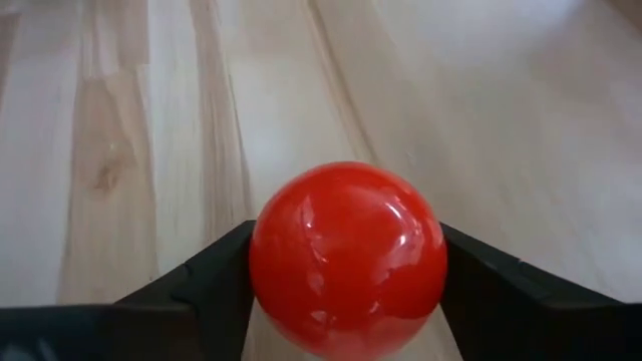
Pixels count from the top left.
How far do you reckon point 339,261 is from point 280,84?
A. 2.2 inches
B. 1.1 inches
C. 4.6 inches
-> C.
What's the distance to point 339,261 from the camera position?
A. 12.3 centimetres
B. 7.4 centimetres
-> B.
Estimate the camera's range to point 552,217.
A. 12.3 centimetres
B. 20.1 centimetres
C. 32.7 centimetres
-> A.
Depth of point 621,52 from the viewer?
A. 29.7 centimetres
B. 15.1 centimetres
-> B.
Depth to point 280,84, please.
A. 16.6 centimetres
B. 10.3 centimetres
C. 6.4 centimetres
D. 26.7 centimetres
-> A.
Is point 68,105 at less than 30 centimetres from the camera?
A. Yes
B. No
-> A.
